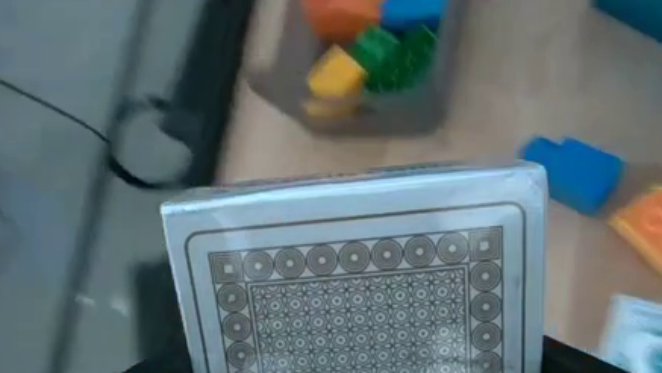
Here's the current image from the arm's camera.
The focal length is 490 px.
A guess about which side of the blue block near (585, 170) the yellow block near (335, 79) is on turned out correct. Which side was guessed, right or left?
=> Left
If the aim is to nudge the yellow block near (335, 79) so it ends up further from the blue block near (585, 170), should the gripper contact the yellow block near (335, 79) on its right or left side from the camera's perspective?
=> Right
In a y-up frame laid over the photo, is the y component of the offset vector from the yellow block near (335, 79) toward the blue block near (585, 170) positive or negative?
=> Negative
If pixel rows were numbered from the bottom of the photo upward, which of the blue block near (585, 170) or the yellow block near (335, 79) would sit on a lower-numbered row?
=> The blue block
